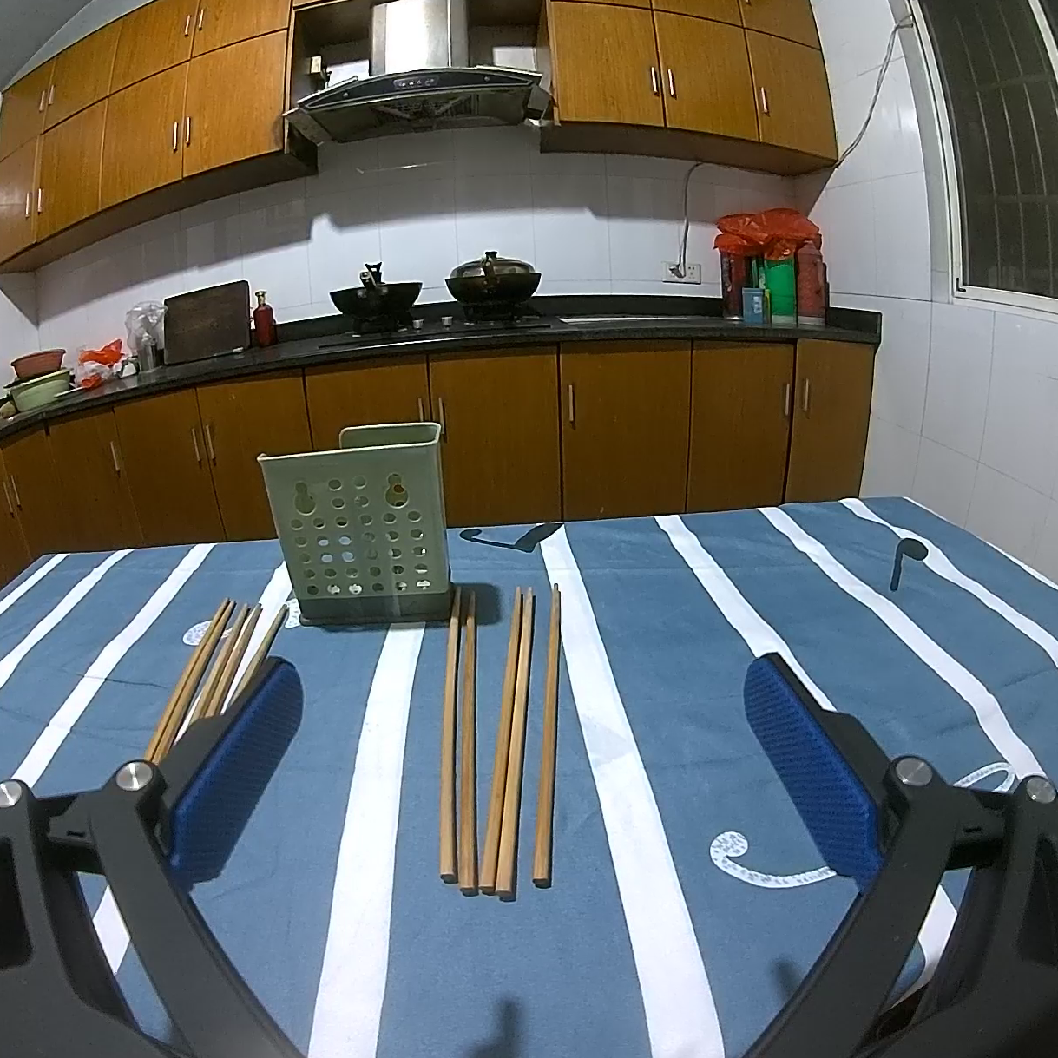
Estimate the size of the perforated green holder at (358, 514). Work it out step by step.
True size ≈ 15.9 cm
Opposite edges: (348, 427), (360, 622)
Size in pixels = √((360 - 348)² + (622 - 427)²) = 195 px
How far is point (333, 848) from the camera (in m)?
0.22
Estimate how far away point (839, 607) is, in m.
0.40
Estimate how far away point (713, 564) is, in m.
0.49
